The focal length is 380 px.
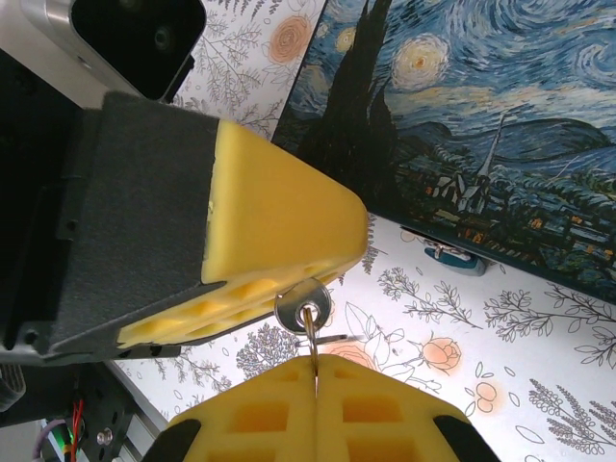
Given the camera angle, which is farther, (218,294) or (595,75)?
(595,75)

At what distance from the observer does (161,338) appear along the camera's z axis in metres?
0.09

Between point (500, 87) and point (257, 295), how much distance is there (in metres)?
0.11

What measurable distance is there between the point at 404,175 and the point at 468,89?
3.7 cm

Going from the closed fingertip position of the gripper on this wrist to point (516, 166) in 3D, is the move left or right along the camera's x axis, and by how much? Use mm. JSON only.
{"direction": "right", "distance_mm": 65}

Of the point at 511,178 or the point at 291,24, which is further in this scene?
the point at 291,24

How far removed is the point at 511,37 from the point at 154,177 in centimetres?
12.5

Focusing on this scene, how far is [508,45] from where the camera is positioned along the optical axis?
12.7cm

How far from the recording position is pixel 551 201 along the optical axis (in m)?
0.11

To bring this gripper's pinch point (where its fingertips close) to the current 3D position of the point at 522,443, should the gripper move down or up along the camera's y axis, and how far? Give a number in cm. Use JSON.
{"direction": "down", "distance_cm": 6.0}

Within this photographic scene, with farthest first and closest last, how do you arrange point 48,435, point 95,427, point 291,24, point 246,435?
1. point 48,435
2. point 95,427
3. point 291,24
4. point 246,435

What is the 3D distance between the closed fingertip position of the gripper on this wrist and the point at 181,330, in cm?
3.5

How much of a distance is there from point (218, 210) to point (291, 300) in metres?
0.04

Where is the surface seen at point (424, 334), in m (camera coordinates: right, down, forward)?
(0.061, 0.055, 0.200)

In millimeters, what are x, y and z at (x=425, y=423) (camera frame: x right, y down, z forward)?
(19, 31, 61)

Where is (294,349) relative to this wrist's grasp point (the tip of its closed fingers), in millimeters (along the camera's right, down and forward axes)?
(-12, 42, 151)

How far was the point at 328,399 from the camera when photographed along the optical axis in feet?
0.23

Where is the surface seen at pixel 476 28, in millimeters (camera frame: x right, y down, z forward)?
(60, -73, 134)

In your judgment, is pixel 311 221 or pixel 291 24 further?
pixel 291 24

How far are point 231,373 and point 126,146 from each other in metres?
0.23

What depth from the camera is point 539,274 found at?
4.39 inches

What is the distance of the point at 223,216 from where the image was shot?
0.07 metres

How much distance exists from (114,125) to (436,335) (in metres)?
0.18

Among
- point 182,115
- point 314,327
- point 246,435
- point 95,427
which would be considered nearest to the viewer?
point 246,435

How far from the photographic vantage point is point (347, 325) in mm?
226

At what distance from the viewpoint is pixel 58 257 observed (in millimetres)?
90

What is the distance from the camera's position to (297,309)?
101mm
